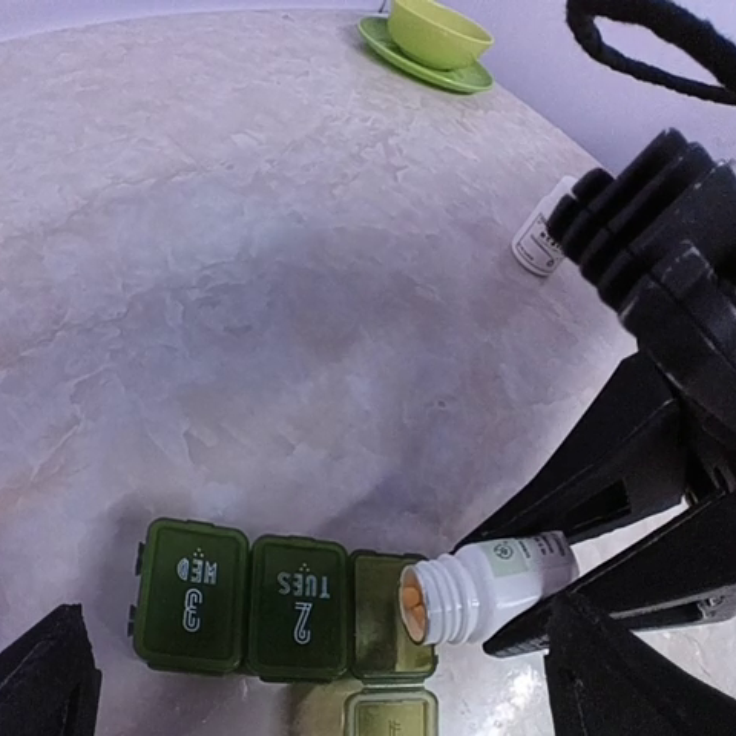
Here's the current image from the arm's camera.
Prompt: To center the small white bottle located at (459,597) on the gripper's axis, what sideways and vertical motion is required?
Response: 3.6cm to the right; 2.0cm down

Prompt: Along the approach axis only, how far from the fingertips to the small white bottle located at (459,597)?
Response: about 2.5cm

